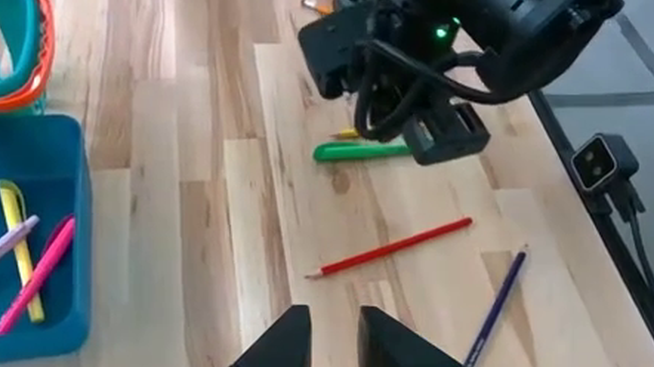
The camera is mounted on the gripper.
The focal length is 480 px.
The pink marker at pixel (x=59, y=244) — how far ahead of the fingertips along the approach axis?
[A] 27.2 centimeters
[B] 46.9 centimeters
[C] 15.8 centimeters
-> A
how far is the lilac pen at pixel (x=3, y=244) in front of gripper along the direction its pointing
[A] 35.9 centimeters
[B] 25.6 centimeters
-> B
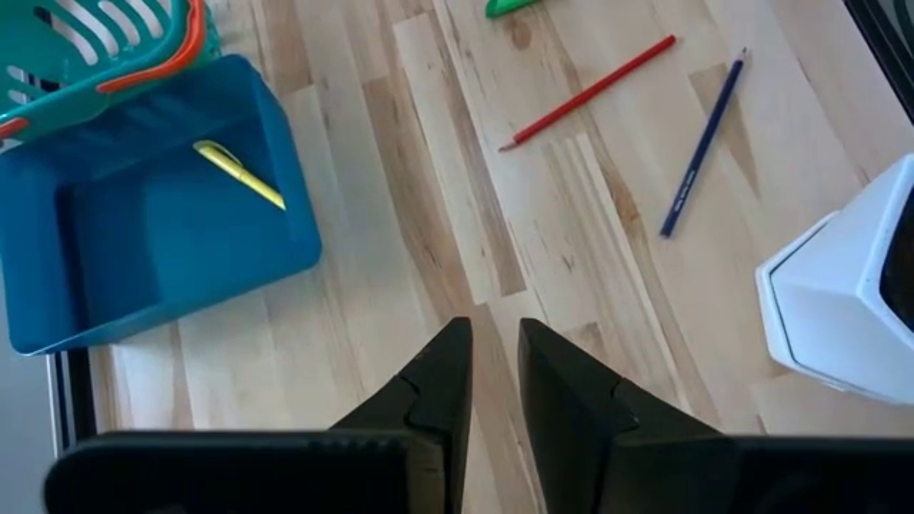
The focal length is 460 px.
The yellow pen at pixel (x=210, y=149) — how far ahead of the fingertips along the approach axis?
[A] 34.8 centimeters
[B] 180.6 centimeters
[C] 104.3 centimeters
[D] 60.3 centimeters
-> A
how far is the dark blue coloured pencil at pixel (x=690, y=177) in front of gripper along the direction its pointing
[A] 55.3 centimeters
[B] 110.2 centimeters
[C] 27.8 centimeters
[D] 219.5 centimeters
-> C
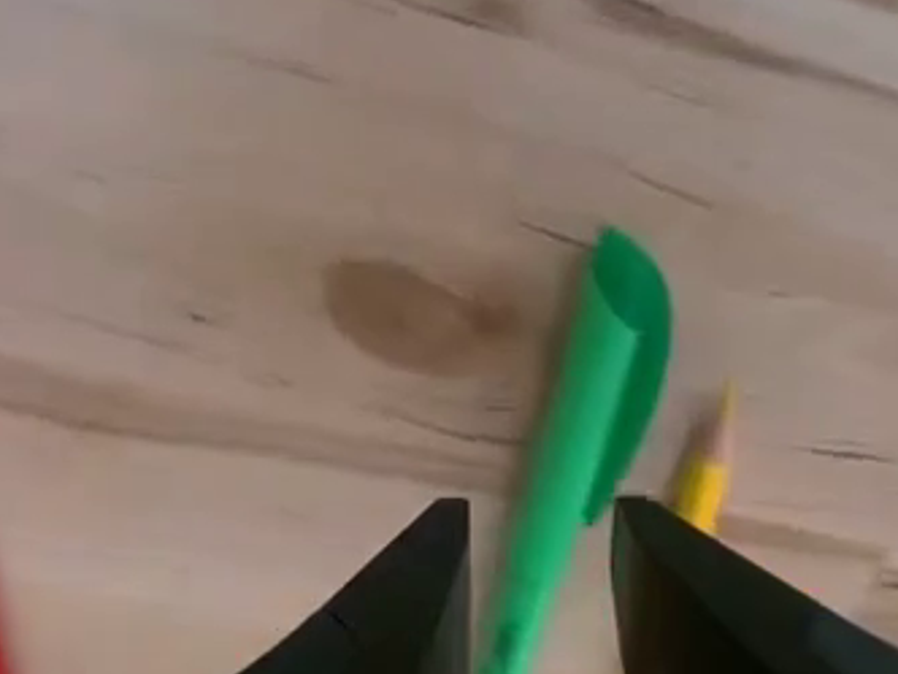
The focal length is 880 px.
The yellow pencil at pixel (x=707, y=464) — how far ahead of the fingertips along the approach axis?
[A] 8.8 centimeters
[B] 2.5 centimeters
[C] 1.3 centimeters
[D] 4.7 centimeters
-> D
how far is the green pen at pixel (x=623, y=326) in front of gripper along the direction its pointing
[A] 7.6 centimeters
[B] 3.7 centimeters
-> B
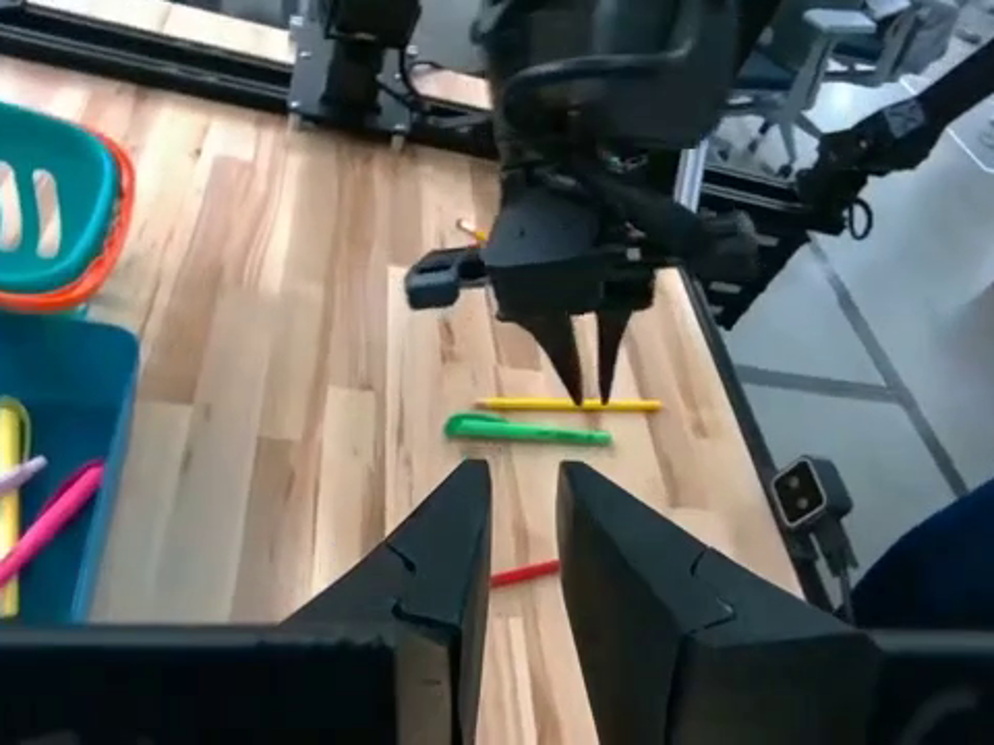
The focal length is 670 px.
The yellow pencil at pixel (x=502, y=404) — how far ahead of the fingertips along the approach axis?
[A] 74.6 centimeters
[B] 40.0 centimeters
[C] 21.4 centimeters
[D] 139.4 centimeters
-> B
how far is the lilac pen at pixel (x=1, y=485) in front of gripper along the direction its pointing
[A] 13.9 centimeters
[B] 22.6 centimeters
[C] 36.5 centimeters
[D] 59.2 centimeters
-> B
